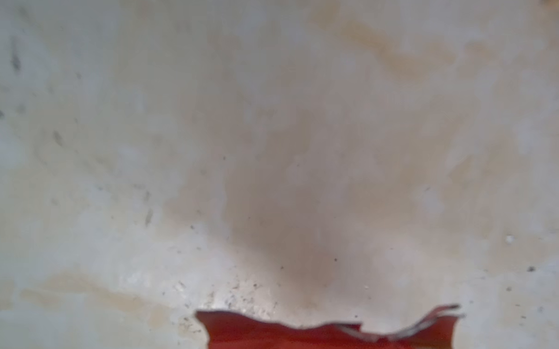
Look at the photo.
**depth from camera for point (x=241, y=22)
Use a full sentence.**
From the look of it, point (x=241, y=22) is 12.7 centimeters from the camera.

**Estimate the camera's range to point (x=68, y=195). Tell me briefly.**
The range from the camera to point (x=68, y=195) is 13.4 centimeters.

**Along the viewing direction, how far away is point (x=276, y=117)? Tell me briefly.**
The distance between the lens and point (x=276, y=117) is 13.0 centimeters.

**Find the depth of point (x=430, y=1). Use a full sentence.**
From the look of it, point (x=430, y=1) is 12.5 centimeters from the camera.

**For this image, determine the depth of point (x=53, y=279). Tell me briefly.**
The picture puts point (x=53, y=279) at a depth of 13.8 centimeters.

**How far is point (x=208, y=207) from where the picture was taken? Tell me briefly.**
Point (x=208, y=207) sits 13.4 centimeters from the camera.

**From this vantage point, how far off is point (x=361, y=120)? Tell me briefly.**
Along the camera's viewing axis, point (x=361, y=120) is 13.0 centimeters out.

